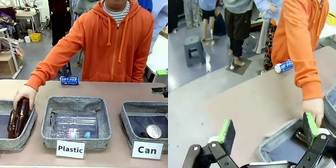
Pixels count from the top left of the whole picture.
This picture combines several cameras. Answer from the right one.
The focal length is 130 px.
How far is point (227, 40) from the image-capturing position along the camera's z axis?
8.310ft

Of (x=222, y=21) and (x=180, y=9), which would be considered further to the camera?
(x=180, y=9)

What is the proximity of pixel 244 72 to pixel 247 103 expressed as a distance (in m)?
1.403

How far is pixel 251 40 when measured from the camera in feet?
8.395

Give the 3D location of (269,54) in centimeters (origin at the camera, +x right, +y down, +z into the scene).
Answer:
(19.7, -34.9, 145.7)

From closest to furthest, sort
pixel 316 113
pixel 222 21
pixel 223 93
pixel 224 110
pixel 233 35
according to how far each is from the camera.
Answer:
pixel 316 113 < pixel 224 110 < pixel 223 93 < pixel 233 35 < pixel 222 21

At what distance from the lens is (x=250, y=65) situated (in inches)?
81.09

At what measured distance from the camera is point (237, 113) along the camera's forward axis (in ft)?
1.783

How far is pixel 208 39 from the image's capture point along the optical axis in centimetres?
248.9

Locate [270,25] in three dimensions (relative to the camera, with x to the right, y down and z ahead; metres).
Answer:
(0.183, -0.603, 1.198)

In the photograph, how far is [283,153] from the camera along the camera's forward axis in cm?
43.1

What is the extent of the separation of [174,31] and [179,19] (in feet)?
2.094

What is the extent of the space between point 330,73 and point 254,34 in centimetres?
215.1

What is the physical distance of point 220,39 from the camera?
100.33 inches

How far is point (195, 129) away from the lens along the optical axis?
4.239 ft

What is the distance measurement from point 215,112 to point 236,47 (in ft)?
4.216

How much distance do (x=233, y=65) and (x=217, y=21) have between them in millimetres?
1091

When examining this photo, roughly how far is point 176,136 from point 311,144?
61.00 inches

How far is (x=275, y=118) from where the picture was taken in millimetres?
537

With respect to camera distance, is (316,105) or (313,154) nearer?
(313,154)

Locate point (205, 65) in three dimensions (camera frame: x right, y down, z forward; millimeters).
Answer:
(-771, -298, 1997)

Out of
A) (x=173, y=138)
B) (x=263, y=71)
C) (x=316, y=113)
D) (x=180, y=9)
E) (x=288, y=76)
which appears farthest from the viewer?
(x=180, y=9)

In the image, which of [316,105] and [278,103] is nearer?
[316,105]
